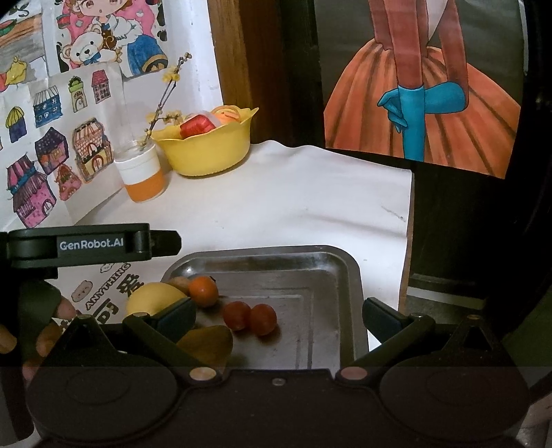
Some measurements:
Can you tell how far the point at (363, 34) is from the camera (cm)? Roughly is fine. about 49 cm
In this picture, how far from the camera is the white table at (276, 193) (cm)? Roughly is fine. about 40 cm
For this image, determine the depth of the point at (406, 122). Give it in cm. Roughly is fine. about 60 cm
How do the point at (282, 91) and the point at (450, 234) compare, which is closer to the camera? the point at (282, 91)
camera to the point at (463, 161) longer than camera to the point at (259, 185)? yes
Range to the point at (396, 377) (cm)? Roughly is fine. about 5 cm
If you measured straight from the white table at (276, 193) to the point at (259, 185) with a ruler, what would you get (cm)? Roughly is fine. about 4 cm
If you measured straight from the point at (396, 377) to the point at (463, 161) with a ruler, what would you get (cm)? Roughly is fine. about 79 cm
